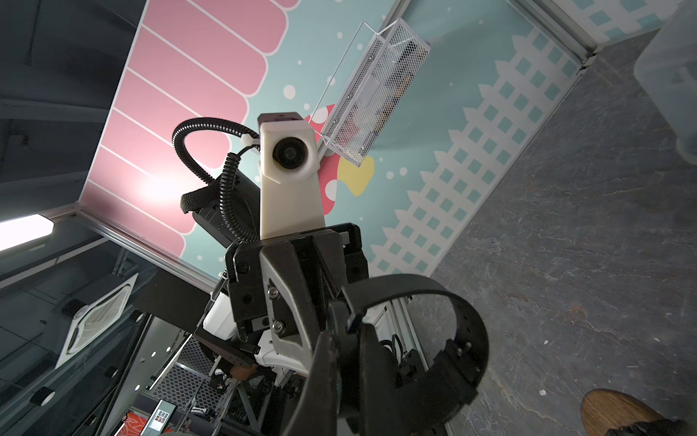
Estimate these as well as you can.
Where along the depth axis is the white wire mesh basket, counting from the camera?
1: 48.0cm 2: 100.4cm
1: 48.0cm
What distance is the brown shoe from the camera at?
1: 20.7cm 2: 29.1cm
1: 20.7cm
